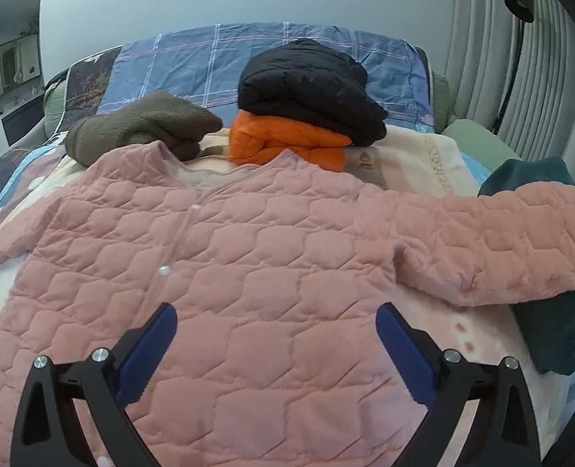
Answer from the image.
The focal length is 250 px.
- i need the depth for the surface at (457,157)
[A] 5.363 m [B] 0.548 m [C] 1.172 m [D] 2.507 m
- [B] 0.548 m
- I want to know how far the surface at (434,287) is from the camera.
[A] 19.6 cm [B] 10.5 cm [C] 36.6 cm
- [A] 19.6 cm
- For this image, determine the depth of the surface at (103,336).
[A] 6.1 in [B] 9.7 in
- [A] 6.1 in
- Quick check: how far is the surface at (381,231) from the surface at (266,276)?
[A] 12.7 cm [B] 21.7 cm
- [A] 12.7 cm
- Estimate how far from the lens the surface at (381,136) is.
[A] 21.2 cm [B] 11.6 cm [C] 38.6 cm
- [C] 38.6 cm
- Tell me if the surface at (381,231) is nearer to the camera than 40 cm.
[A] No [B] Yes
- [B] Yes
